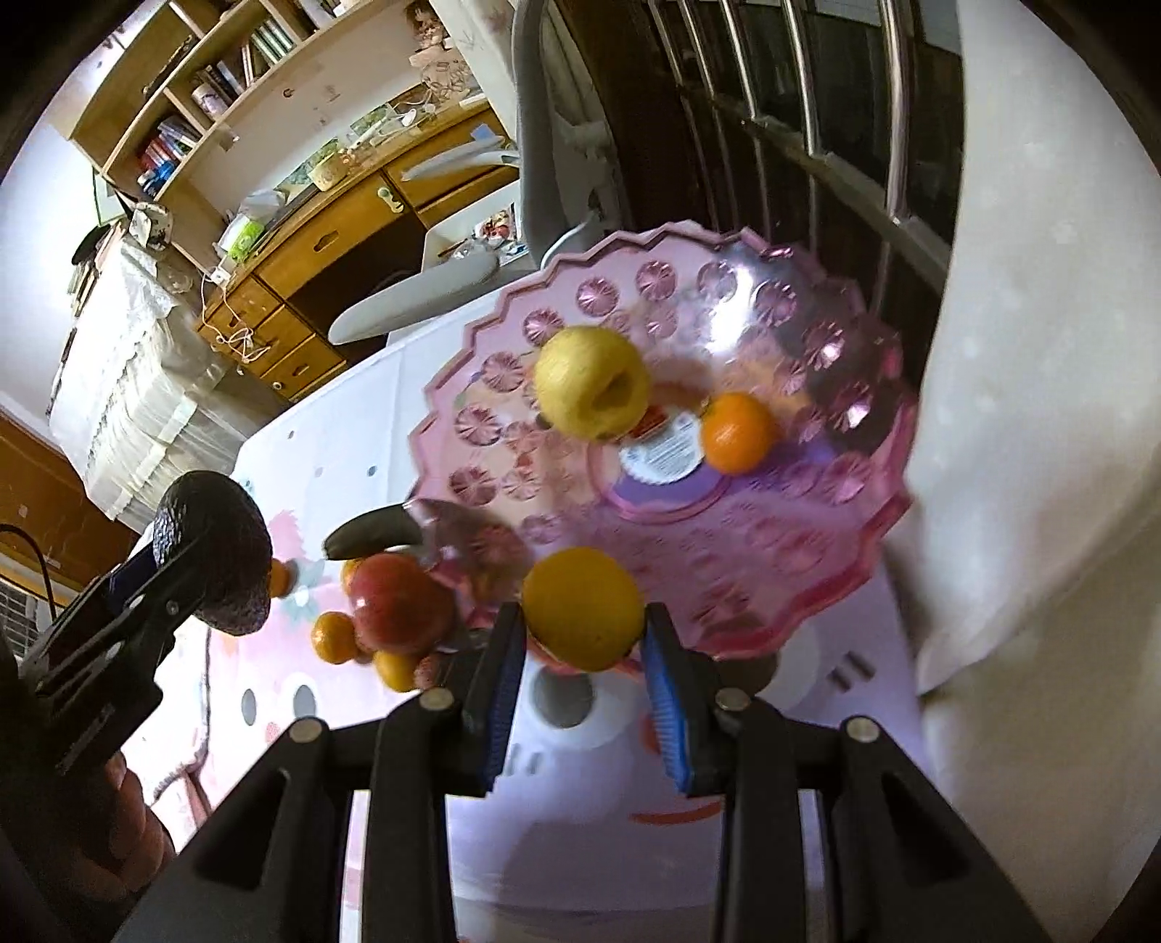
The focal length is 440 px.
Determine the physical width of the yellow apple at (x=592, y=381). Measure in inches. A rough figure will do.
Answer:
Best guess: 3 inches.
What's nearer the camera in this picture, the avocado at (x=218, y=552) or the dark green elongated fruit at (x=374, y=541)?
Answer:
The avocado is the nearer one.
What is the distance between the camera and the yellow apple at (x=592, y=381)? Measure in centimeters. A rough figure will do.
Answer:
That's 23 centimeters.
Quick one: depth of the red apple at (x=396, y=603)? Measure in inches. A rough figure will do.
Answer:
Somewhere near 9 inches.
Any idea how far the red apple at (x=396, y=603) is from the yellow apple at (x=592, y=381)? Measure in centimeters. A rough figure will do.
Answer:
~16 centimeters
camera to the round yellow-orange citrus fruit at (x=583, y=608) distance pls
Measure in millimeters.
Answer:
Estimated at 107 millimeters.
